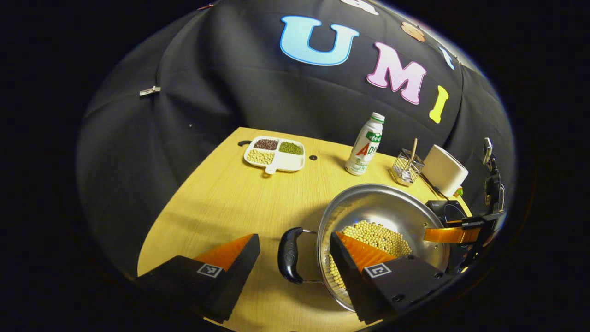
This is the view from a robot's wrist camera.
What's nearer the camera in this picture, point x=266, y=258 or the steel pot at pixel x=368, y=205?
point x=266, y=258
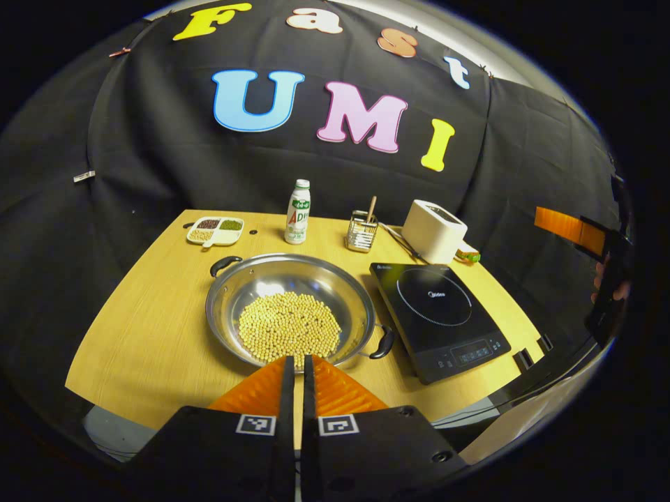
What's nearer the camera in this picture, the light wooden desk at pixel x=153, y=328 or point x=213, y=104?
light wooden desk at pixel x=153, y=328
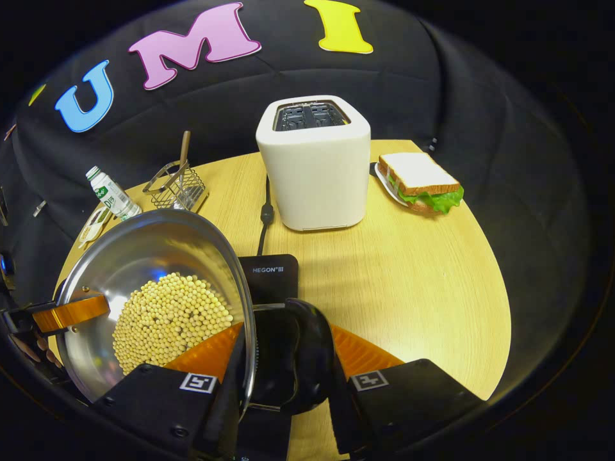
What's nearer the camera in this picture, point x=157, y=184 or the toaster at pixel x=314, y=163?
toaster at pixel x=314, y=163
